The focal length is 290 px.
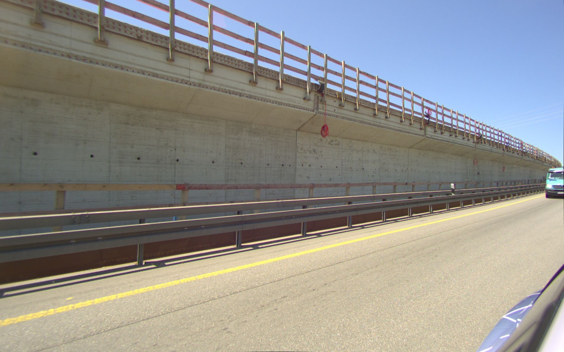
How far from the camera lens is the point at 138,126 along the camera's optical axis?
323 inches

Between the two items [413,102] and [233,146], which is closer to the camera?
[233,146]

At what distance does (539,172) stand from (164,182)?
214 ft

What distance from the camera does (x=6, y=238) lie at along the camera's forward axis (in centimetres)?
641

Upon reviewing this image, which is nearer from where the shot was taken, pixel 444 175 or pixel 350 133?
pixel 350 133

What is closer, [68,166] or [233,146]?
[68,166]

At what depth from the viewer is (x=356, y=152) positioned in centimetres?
1492

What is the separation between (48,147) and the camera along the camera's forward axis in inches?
272

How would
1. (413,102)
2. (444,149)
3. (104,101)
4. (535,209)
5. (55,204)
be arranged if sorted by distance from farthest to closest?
1. (444,149)
2. (413,102)
3. (535,209)
4. (104,101)
5. (55,204)

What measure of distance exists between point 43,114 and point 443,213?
546 inches

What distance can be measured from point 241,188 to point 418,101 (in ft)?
43.8

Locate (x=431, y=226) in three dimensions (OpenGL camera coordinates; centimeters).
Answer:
(455, -154, -863)

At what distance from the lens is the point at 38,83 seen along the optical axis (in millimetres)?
6612

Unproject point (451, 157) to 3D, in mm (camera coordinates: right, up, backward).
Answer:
(13734, 1138, -23172)

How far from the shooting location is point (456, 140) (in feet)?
69.6

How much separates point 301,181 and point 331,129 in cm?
279

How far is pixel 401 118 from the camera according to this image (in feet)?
52.3

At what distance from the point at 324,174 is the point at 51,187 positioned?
1003 cm

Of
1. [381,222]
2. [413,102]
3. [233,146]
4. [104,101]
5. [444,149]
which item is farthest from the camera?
[444,149]

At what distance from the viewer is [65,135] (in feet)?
23.4

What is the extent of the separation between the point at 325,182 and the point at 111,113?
8865 mm

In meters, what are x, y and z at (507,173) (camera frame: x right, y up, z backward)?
(27.84, -0.08, -35.39)

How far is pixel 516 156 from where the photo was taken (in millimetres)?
34349
